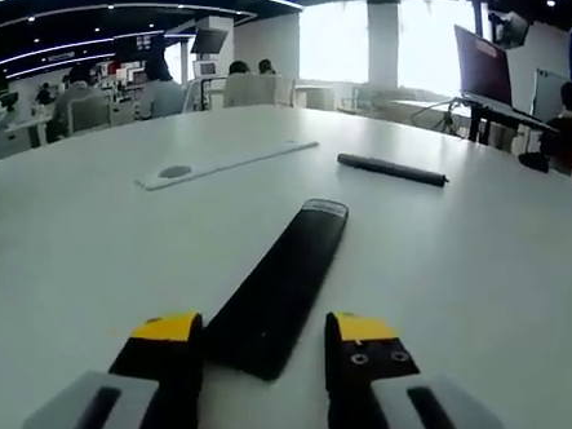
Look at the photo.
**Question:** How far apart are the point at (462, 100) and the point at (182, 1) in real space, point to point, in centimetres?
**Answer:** 570.4 cm

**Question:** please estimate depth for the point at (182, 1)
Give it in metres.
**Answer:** 3.923 m

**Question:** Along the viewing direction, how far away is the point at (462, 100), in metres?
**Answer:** 0.638 m

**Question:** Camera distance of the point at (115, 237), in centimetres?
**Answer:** 18.3 cm

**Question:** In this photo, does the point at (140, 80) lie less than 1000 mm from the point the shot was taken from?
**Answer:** no

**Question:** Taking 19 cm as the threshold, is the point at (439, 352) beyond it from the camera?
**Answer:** no

